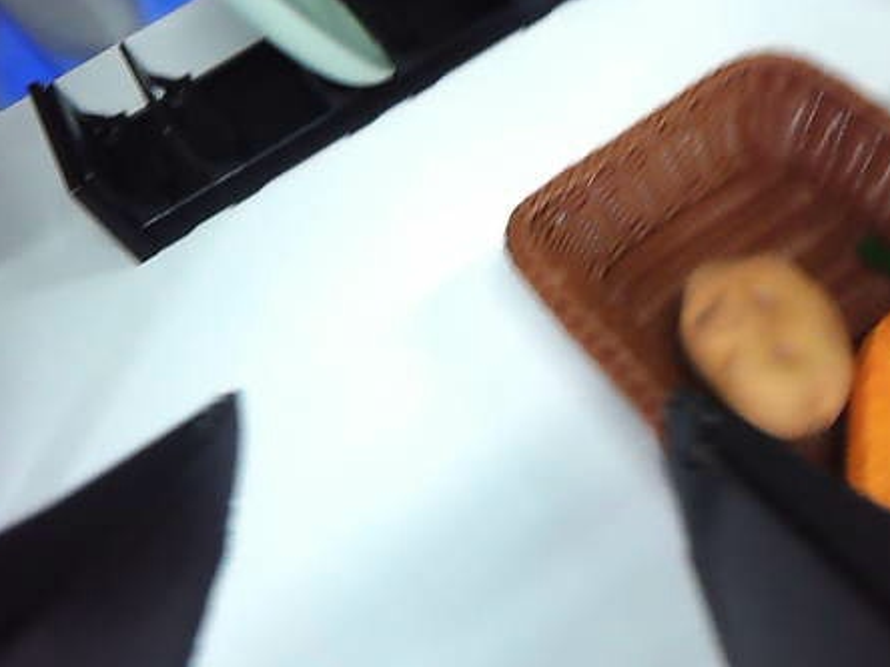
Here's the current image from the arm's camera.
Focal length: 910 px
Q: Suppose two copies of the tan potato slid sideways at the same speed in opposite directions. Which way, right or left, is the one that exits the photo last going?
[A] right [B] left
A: [B]
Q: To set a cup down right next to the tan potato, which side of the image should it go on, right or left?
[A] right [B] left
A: [A]
